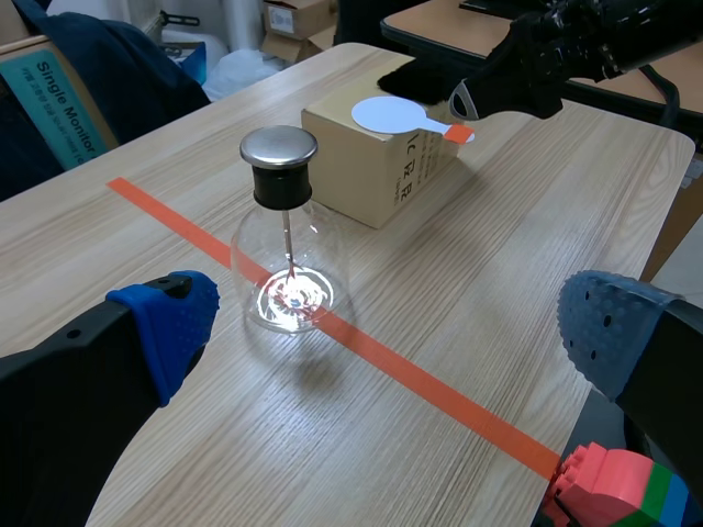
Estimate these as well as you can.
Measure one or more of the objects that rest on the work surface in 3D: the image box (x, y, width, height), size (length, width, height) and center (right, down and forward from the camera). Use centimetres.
clear glass jar: [232, 126, 116, 208], [8.1, 5.6, 15.3], [-4.8, -1.1, 31.9] cm

